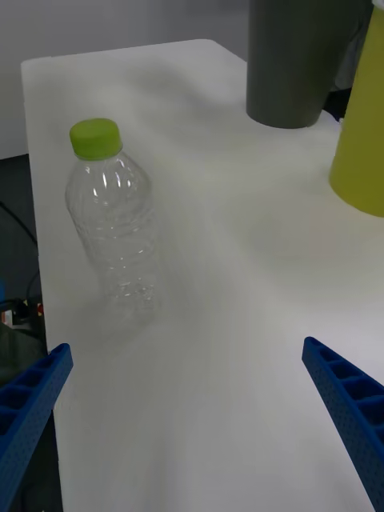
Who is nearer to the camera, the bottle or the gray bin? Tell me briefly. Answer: The bottle.
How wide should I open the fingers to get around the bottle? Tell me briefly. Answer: Roughly 58 millimetres.
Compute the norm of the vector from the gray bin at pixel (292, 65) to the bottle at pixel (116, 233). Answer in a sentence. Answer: The distance is about 491 millimetres.
